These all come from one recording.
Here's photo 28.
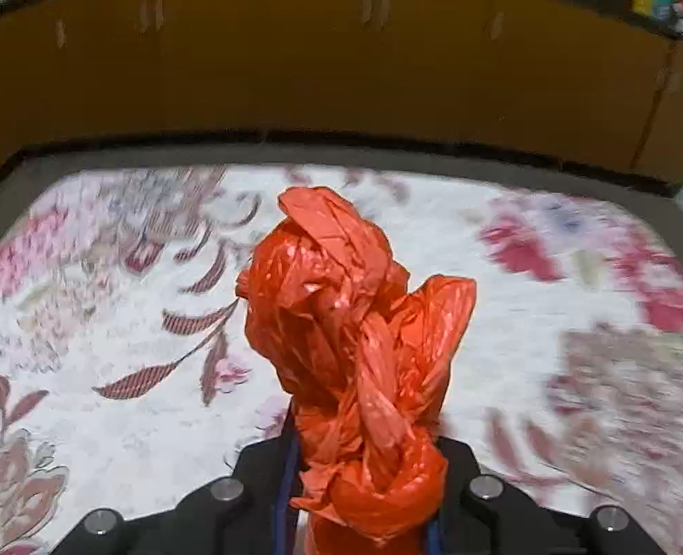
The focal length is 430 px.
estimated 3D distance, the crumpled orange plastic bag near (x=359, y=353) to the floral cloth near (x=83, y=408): 15cm
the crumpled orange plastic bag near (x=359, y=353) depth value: 8cm
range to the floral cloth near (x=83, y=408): 16cm
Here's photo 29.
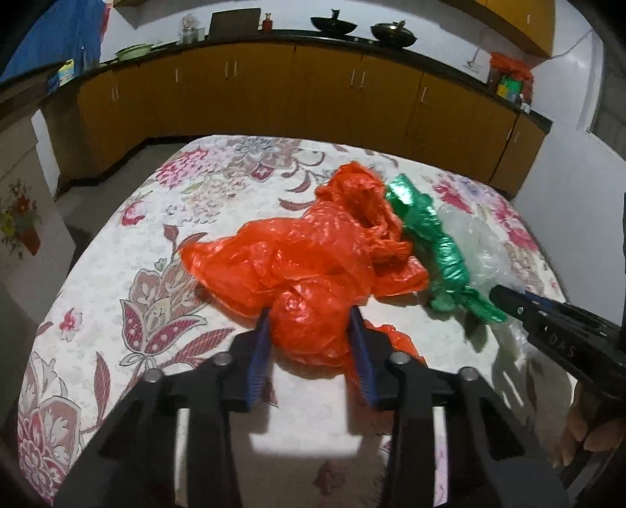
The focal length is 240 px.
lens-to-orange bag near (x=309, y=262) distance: 13cm
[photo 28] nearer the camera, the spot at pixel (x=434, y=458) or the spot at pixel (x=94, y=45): The spot at pixel (x=434, y=458)
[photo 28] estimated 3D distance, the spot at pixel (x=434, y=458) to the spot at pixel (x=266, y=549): 4cm
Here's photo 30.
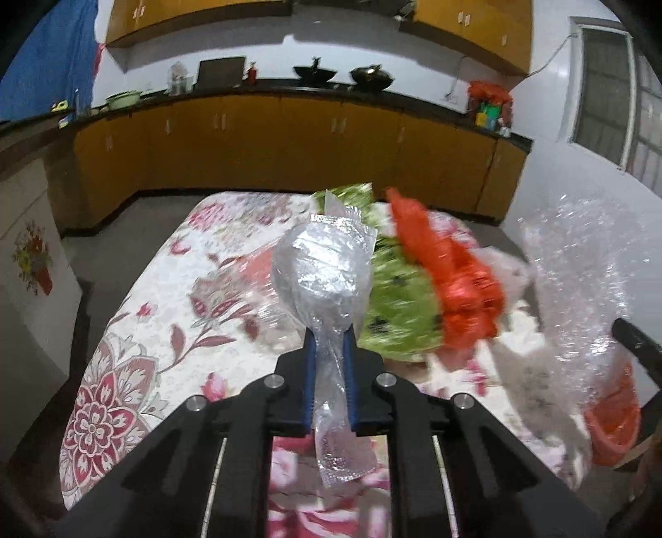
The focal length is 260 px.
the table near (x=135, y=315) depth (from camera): 21cm
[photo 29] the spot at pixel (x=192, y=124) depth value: 133cm
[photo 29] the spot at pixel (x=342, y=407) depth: 11cm
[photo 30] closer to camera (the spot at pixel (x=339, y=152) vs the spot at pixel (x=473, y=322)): The spot at pixel (x=473, y=322)
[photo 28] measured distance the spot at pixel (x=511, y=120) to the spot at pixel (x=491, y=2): 46cm
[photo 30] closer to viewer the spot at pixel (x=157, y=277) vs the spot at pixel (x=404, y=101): The spot at pixel (x=157, y=277)
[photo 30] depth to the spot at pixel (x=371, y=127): 140cm
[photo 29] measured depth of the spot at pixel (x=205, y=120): 131cm
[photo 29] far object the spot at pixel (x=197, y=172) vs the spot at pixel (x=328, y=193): The spot at pixel (x=197, y=172)
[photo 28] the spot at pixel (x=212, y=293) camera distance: 22cm
